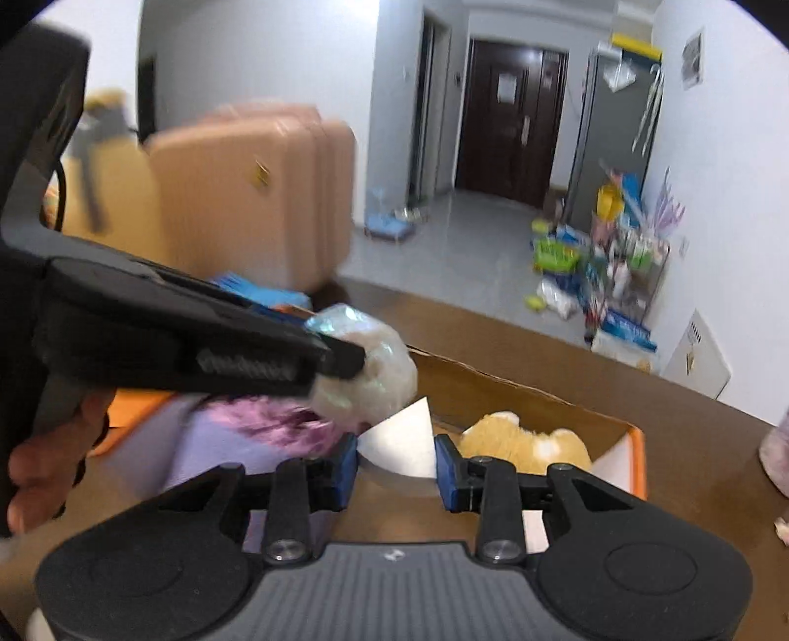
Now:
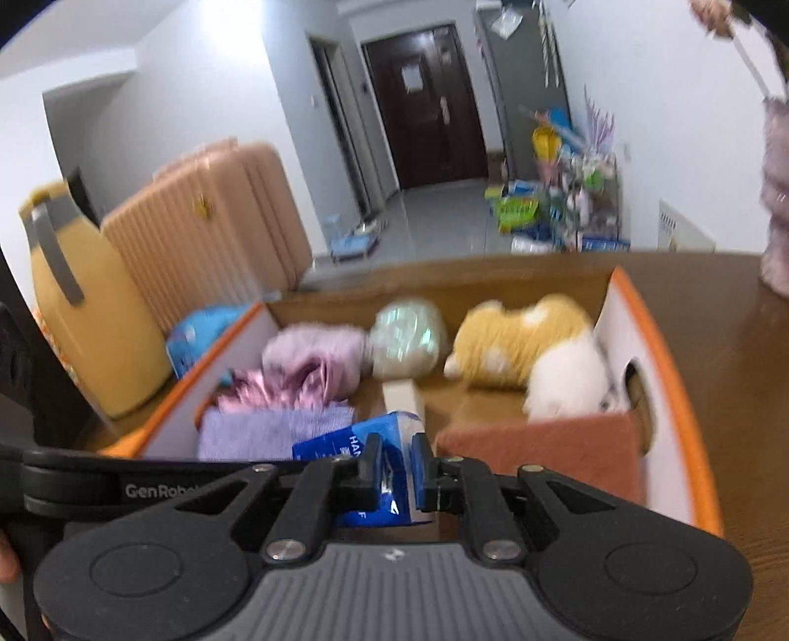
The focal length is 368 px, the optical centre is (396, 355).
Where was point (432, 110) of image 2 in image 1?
[514, 125]
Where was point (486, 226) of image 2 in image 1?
[521, 257]
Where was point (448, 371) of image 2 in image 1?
hidden
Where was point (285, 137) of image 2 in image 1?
[365, 98]
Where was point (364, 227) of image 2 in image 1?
[405, 212]
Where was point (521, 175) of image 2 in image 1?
[574, 221]
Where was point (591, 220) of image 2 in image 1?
[622, 296]
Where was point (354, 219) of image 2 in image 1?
[399, 198]
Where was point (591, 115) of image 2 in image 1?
[663, 198]
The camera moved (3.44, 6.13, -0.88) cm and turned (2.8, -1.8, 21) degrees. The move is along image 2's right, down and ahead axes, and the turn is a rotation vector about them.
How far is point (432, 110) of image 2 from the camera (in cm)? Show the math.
Match in image 1: (514, 125)
Lens distortion: too large to triangulate
Depth by eye ≈ 365.6 cm
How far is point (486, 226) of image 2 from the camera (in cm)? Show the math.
Match in image 1: (521, 257)
Lens distortion: too large to triangulate
Depth by eye ≈ 272.4 cm
